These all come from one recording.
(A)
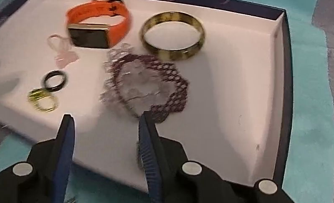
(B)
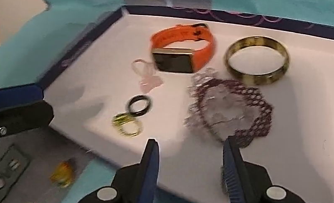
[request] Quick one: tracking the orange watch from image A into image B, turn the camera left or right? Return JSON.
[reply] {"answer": "right"}
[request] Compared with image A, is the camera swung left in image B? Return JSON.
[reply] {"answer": "yes"}
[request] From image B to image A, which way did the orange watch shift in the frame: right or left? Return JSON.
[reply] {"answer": "left"}
